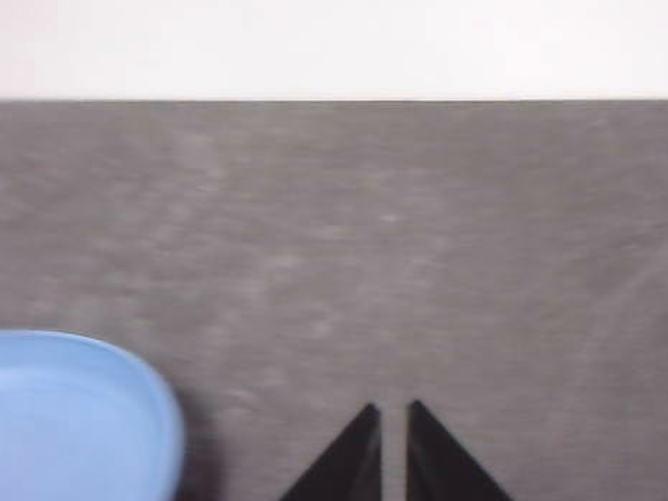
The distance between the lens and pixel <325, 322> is 365mm.
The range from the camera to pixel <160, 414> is 280mm.
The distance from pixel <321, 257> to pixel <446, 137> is 240mm.
